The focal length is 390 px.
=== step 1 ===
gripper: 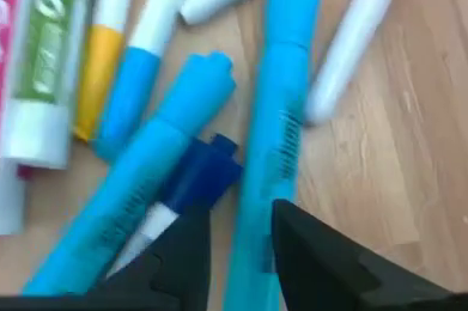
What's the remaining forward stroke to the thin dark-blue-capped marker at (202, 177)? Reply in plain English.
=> The thin dark-blue-capped marker at (202, 177) is 1.3 cm ahead.
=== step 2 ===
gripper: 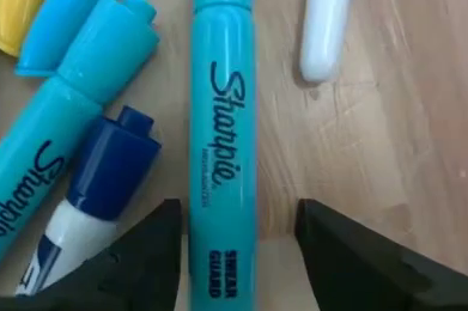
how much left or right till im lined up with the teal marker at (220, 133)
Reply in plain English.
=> Approximately 0.7 cm left.
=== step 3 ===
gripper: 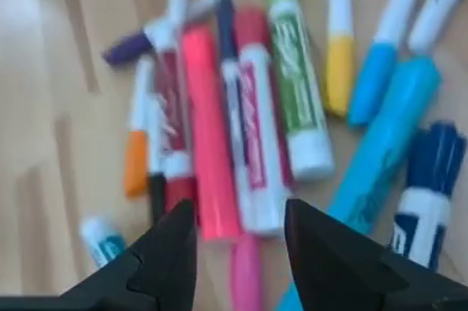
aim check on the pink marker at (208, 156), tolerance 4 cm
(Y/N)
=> Y
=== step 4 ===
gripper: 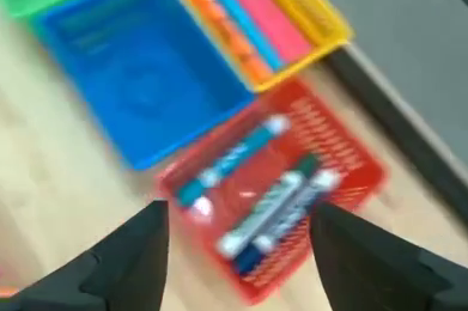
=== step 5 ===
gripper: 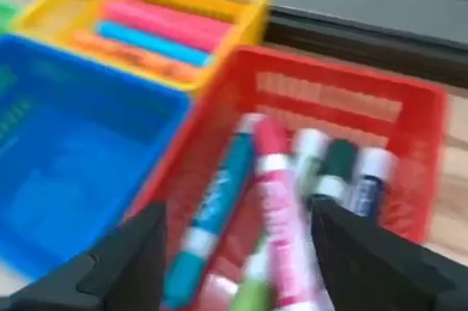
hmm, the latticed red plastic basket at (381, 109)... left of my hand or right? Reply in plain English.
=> I'm going with right.
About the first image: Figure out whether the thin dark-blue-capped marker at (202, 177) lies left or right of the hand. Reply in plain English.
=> Left, I think.
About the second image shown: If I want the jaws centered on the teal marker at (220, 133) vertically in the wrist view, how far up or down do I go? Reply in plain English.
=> Nudge it 2.8 cm up.
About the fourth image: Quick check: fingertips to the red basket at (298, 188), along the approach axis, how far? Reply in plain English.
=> Approximately 20.4 cm.
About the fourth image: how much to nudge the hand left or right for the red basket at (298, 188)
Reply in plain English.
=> 7.1 cm right, approximately.
